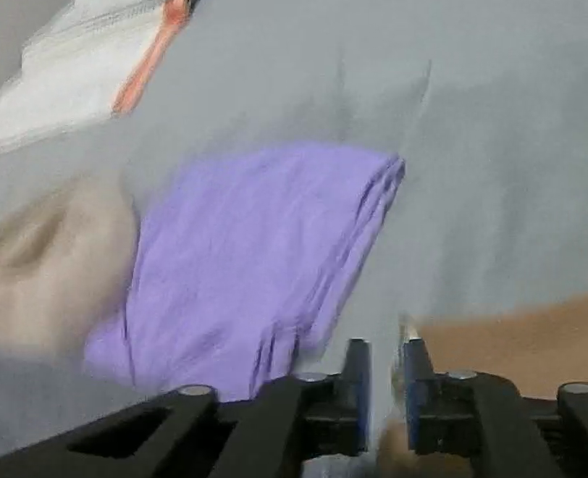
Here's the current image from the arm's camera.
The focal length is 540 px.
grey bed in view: True.
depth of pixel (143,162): 44 cm.
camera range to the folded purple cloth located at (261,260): 30 cm.
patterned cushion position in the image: Can't see any patterned cushion.
